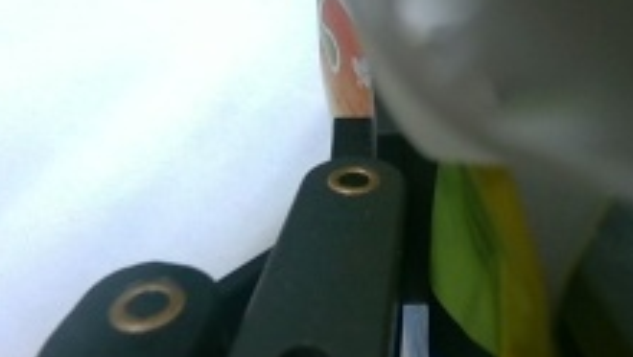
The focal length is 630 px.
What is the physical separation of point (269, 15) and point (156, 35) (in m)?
0.055

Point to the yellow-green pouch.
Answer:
(464, 266)

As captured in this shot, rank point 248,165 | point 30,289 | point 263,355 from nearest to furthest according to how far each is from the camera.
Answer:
1. point 263,355
2. point 30,289
3. point 248,165

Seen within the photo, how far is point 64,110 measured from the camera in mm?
270

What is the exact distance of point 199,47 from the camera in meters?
0.298

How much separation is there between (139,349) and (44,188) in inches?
7.99

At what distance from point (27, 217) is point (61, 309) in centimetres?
4.2

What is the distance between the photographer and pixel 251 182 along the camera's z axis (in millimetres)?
245

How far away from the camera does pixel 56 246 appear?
22.7cm

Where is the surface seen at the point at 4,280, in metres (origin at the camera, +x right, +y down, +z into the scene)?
(-0.100, 0.032, 0.218)

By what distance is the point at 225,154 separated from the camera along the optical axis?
254 mm

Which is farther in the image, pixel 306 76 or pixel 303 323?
pixel 306 76

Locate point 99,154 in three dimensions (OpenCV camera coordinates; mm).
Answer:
(-84, -10, 255)

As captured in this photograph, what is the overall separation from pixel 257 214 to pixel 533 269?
0.172m

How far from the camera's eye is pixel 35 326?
0.208 m

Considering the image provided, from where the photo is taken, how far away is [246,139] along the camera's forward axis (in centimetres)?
25.9

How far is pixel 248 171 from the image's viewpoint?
24.8 centimetres

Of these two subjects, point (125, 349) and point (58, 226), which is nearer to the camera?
point (125, 349)

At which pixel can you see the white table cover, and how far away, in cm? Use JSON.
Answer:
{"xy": [24, 56], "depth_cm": 29.5}
